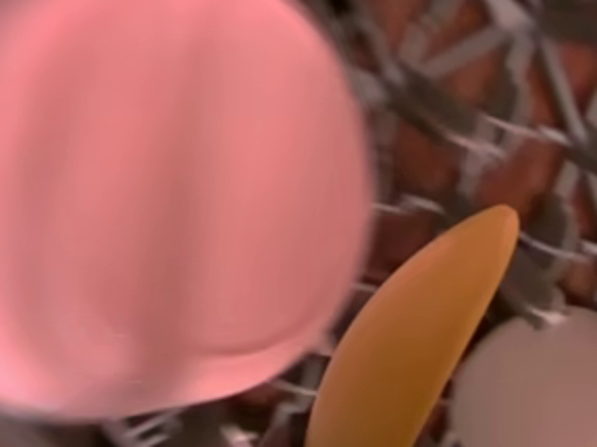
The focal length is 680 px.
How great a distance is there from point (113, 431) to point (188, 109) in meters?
0.165

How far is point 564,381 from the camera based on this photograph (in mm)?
215

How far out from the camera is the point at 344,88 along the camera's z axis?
0.168m

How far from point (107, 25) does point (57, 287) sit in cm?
4.9

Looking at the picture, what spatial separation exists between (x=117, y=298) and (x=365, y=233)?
6.9cm

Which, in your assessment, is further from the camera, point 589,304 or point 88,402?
point 589,304

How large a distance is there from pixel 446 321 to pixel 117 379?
74 millimetres

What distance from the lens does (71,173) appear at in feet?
0.402

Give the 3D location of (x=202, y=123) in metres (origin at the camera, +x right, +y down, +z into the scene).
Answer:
(-0.019, -0.020, 0.138)

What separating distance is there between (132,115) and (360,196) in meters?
0.065

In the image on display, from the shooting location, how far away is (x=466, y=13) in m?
0.223

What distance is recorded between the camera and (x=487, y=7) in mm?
222

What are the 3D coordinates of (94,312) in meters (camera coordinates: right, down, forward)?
(-0.038, 0.017, 0.127)

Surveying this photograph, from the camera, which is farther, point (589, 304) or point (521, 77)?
point (589, 304)

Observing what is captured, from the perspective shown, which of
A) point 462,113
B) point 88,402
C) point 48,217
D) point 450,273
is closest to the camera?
point 450,273

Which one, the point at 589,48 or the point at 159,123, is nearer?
the point at 159,123

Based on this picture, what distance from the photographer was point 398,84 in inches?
9.02

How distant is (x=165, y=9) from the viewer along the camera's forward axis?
133 mm

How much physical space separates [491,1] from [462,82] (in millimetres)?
28

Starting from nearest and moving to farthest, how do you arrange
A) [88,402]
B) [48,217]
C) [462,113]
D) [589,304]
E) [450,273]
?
[450,273], [48,217], [88,402], [462,113], [589,304]

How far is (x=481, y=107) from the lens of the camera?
238 millimetres

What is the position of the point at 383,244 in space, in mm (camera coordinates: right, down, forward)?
(33, 8, 255)

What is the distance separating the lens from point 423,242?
259mm
